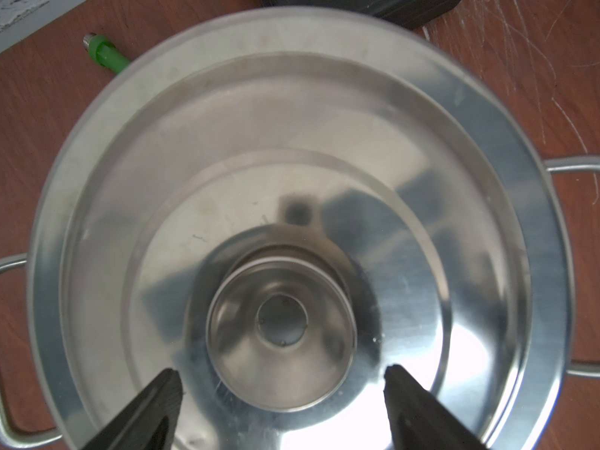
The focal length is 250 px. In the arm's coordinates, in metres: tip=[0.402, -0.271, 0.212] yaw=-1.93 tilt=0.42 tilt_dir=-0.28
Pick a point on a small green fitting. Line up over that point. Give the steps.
Small green fitting: pixel (101, 49)
Going straight down, the gripper lands at: (291, 269)
Offset right in the picture ≈ -0.206 m
Offset up in the picture ≈ 0.226 m
Picture right, in the arm's axes = (cos(yaw), sin(yaw)) = (cos(-1.93), sin(-1.93)) = (-0.352, -0.936)
Picture up, in the arm's axes = (-sin(yaw), cos(yaw)) = (0.936, -0.352)
Move = offset right · picture right + offset up · picture up = -0.206 · (-0.352, -0.936) + 0.226 · (0.936, -0.352) = (0.284, 0.113) m
Target = tip + move = (0.402, -0.271) + (0.284, 0.113) = (0.686, -0.158) m
Length of the move = √(0.284² + 0.113²) = 0.306 m
Lined up already (within 0.02 m)? 0.306 ≥ 0.02, so no
